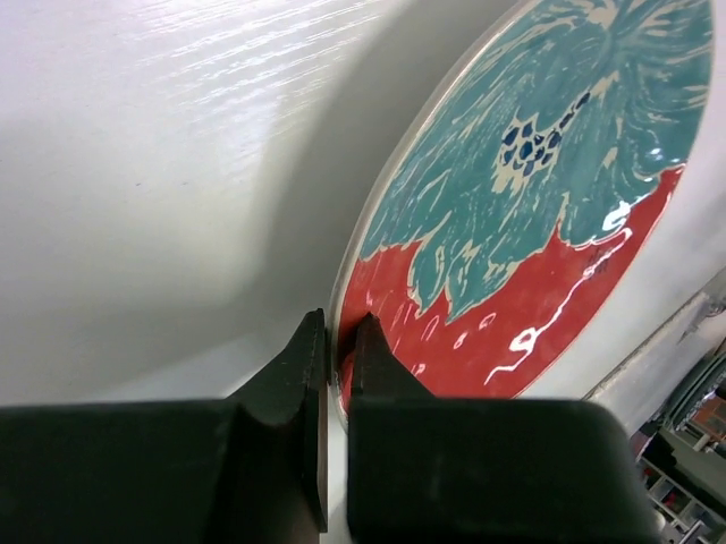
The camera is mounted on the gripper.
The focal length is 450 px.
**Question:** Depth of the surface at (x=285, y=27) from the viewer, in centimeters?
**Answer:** ~10 centimeters

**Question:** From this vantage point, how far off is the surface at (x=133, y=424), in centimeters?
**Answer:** ~3 centimeters

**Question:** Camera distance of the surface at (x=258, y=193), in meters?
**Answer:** ~0.12 meters

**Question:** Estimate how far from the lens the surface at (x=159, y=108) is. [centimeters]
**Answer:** ~9 centimeters

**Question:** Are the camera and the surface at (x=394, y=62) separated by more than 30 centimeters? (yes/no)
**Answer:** no

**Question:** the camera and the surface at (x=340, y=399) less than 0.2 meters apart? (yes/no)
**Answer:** yes

